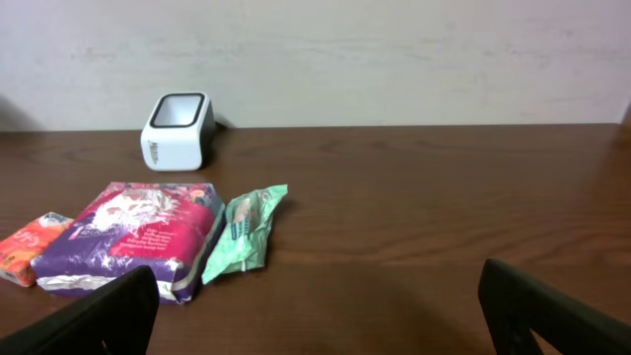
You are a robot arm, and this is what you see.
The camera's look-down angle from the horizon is 32 deg.
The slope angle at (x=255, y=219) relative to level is 46 deg.
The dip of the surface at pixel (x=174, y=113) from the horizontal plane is 23 deg.
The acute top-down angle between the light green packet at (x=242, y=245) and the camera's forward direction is 13 deg.
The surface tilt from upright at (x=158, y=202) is 85 deg.
